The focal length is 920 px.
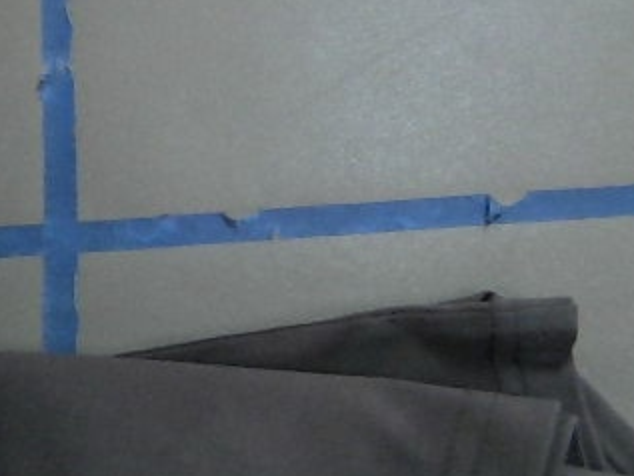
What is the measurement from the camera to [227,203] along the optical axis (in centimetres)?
27.3

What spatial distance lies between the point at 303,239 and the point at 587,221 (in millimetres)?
84

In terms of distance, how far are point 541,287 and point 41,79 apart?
0.16m

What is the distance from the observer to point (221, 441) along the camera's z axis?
0.24 metres

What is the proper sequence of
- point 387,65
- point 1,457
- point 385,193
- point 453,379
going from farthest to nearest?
point 387,65 > point 385,193 > point 453,379 > point 1,457

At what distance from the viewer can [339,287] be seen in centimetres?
26.5

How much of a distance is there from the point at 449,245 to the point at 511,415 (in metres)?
0.05

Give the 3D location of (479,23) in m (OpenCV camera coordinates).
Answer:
(0.053, -0.071, 0.312)

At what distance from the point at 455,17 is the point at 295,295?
4.50 inches

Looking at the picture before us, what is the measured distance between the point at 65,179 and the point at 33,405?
0.233 ft

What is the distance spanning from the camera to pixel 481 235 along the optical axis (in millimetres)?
277

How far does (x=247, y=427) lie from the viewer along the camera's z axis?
24.0 cm

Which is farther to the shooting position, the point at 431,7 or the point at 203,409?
the point at 431,7

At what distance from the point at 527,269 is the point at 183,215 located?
3.96 inches

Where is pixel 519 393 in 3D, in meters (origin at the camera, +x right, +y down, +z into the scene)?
(0.053, 0.041, 0.253)

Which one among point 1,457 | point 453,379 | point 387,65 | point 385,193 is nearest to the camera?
point 1,457

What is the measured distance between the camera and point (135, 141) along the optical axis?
10.98 inches

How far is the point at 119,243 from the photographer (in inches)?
10.38

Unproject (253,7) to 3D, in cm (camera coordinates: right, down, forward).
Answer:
(-2.1, -7.7, 30.6)

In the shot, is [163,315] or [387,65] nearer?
[163,315]

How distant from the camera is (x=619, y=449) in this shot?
0.25 m

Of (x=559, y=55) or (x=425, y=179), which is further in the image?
(x=559, y=55)

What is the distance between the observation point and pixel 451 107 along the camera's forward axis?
0.30 meters
